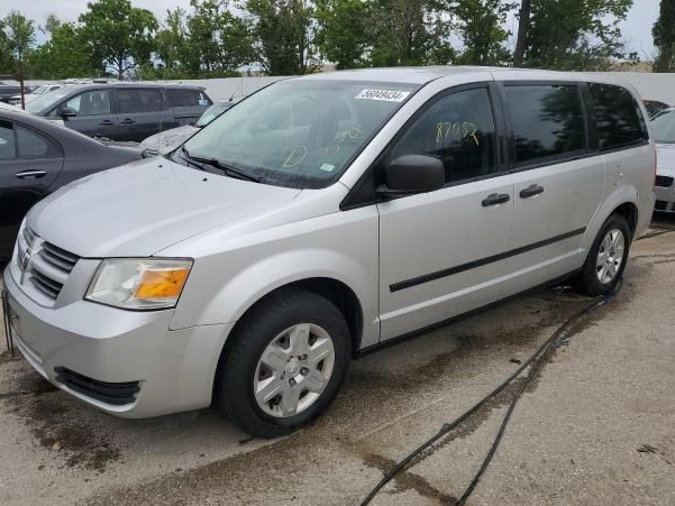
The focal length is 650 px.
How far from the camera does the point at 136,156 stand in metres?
6.02

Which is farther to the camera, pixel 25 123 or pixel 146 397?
pixel 25 123

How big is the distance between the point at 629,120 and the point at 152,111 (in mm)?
9130

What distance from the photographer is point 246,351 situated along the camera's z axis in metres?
2.82

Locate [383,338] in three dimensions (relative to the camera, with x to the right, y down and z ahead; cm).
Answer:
(25, 46, 349)

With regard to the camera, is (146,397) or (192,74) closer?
(146,397)

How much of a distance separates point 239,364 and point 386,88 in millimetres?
1795

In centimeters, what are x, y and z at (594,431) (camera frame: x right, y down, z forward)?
(129, 89, 326)

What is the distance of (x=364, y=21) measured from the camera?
38.4 m

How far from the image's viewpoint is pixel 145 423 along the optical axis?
128 inches

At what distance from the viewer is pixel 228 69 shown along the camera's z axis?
46.1 meters

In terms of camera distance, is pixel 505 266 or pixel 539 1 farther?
pixel 539 1

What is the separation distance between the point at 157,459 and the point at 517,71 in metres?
3.24

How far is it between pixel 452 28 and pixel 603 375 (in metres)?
34.3

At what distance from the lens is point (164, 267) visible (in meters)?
2.65

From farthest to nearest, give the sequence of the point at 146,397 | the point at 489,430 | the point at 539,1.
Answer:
the point at 539,1 > the point at 489,430 > the point at 146,397

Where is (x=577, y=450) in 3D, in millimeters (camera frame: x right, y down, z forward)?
(1138, 936, 3083)

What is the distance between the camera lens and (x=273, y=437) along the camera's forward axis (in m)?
3.10

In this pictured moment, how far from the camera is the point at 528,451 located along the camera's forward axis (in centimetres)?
307

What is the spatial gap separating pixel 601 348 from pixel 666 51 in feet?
109

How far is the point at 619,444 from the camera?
314 centimetres

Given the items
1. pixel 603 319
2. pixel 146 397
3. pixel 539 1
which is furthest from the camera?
pixel 539 1

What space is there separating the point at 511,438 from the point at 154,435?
1739 millimetres
